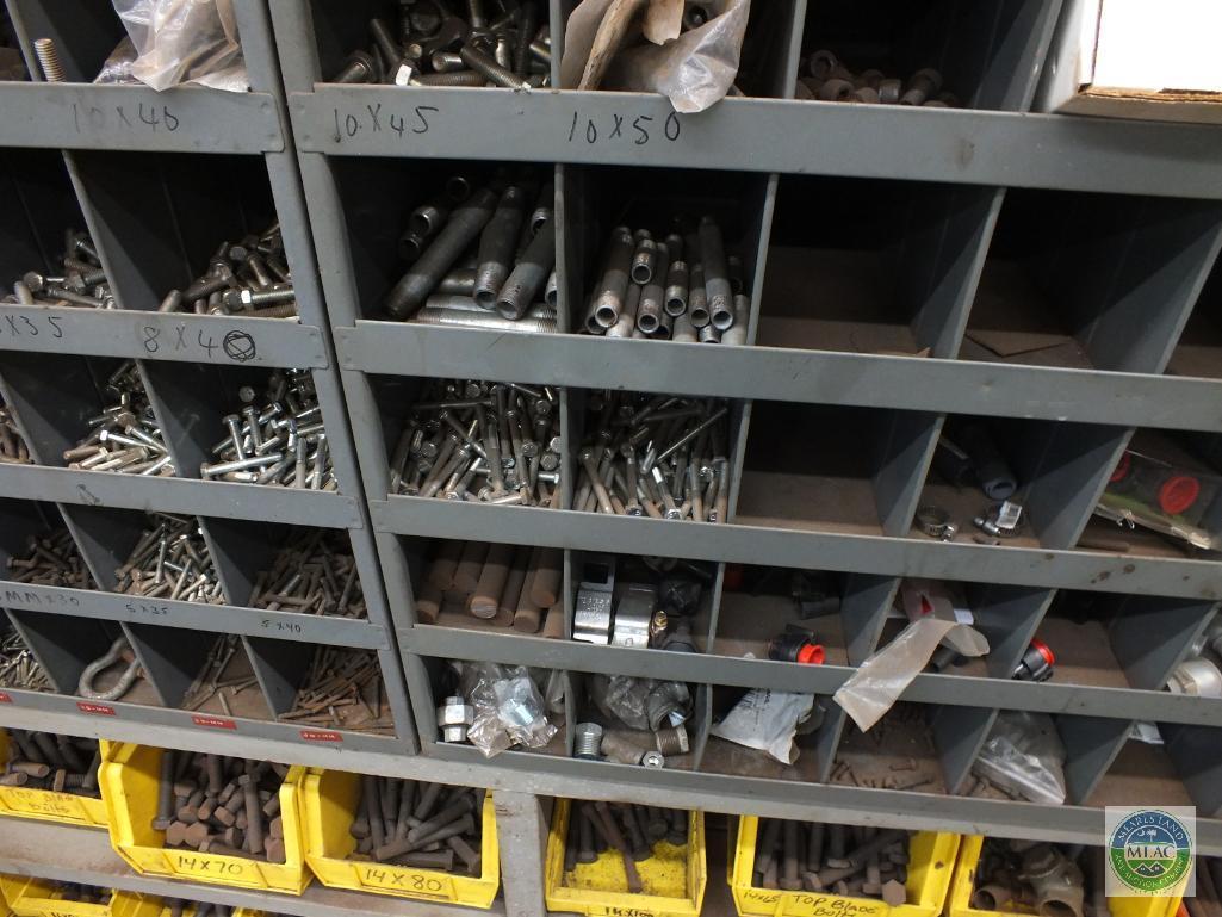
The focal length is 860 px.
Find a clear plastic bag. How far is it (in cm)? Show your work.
Position in the image: (503, 707)
Edges: (469, 663), (534, 747)
Size in pixels = √((534 - 469)² + (747 - 663)²) = 106 px
Physical size ≈ 6.3 cm
Depth = focal length · physical size / size in pixels = 860 · 6.3 / 106 = 51.1 cm
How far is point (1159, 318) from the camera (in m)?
0.348
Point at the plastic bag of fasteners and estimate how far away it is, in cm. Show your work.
Position in the image: (1024, 757)
Edges: (996, 722), (1062, 803)
Size in pixels = √((1062 - 996)² + (803 - 722)²) = 104 px
Physical size ≈ 6.0 cm
Depth = focal length · physical size / size in pixels = 860 · 6.0 / 104 = 49.6 cm
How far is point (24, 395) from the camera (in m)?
0.431
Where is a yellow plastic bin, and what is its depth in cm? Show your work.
Position in the image: (192, 865)
Edges: (101, 791), (309, 874)
Size in pixels = √((309 - 101)² + (874 - 791)²) = 224 px
Physical size ≈ 14.5 cm
Depth = focal length · physical size / size in pixels = 860 · 14.5 / 224 = 55.7 cm
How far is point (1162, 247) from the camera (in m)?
0.352
